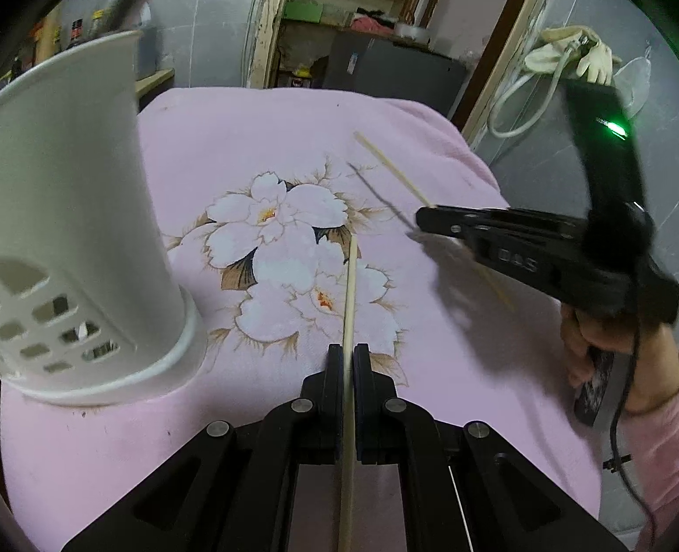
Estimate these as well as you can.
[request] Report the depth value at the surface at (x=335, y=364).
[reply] 0.105 m.
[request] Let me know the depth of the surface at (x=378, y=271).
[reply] 0.174 m.
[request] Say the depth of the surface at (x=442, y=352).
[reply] 0.147 m.
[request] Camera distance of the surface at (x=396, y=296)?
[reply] 0.164 m.
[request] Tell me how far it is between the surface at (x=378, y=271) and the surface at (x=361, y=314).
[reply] 0.037 m.
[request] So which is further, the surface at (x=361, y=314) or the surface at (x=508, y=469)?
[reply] The surface at (x=361, y=314).
